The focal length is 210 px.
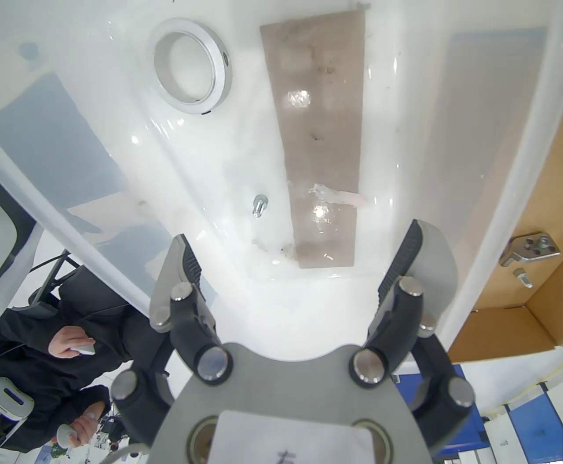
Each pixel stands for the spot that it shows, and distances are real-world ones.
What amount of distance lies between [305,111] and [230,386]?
0.493 feet

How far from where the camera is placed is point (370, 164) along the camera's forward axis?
16.3 cm

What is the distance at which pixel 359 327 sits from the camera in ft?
1.093

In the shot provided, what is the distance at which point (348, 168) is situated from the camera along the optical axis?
16.6 centimetres

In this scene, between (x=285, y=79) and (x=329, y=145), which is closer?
(x=285, y=79)

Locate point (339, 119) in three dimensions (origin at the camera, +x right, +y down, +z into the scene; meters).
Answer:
(0.035, -0.070, 0.144)

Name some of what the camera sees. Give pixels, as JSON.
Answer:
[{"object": "clear tray", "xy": [409, 132]}]

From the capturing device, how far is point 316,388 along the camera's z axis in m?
0.054

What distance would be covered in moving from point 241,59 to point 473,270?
6.83 inches

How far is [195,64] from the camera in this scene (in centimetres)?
12.3

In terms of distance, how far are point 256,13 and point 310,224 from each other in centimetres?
15.5

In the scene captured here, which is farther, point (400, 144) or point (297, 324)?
point (297, 324)

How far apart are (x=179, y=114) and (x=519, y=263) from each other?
368 mm

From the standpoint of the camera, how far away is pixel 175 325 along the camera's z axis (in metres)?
0.071

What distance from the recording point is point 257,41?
0.386 ft

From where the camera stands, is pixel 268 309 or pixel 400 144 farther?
pixel 268 309

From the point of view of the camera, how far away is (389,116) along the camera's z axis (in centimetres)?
14.1

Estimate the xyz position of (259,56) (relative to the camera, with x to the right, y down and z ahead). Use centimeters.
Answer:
(-1.8, -10.0, 12.3)
